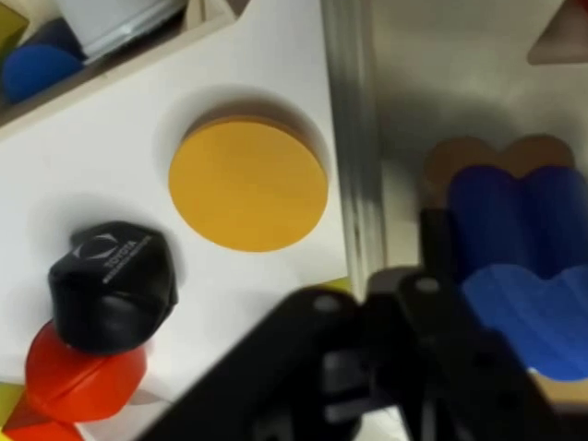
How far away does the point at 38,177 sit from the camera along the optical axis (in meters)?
0.344

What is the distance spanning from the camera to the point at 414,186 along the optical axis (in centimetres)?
16.9

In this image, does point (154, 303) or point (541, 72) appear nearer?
point (541, 72)

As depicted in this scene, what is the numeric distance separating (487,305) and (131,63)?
0.152 m

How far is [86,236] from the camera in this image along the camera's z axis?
350mm

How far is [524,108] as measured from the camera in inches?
6.05

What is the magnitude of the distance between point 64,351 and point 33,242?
58 millimetres

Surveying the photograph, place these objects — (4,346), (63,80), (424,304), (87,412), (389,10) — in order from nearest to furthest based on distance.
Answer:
(424,304)
(389,10)
(63,80)
(87,412)
(4,346)

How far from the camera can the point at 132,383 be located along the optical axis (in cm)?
37.9

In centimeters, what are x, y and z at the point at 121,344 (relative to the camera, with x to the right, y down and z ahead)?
(-7.9, 5.8, 33.8)

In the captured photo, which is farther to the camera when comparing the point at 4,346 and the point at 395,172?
the point at 4,346

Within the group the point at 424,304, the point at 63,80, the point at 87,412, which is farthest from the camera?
the point at 87,412

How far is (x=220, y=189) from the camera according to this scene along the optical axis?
31.2cm

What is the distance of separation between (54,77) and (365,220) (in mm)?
163

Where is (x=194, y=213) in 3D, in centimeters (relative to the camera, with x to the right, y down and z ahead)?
(-4.4, -0.4, 32.1)

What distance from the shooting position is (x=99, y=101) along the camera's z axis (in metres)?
0.314

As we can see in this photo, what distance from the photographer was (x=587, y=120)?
0.154 meters

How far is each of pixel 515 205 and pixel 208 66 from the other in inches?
7.18

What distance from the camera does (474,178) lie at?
0.158 metres

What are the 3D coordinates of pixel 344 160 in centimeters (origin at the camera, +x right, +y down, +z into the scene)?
(1.2, -1.4, 15.8)

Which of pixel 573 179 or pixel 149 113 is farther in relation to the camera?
pixel 149 113

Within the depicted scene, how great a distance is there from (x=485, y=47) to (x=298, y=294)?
0.070 meters

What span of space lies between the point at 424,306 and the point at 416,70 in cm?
5.9
